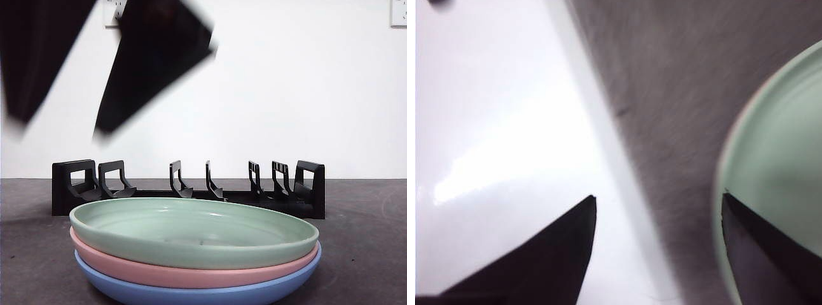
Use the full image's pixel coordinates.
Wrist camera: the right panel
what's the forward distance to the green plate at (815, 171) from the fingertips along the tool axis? 3.3 in.
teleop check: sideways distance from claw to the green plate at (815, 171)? Right 3.9 in.
